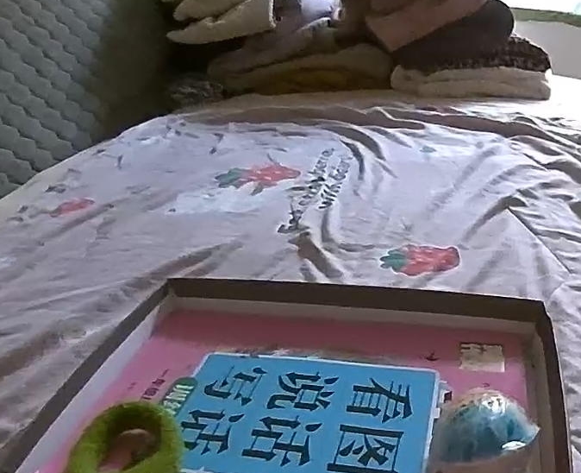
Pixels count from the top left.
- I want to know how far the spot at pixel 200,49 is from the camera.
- Somewhere near 140.2 centimetres.
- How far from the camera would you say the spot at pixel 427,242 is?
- It's roughly 50.5 centimetres from the lens.
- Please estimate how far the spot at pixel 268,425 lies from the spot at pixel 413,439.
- About 8.7 centimetres, straight-line.
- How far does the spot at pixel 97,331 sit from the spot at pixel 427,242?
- I'd say 31.6 centimetres.
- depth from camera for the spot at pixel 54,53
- Around 105.8 centimetres.
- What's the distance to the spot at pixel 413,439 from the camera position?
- Maybe 27.7 centimetres.
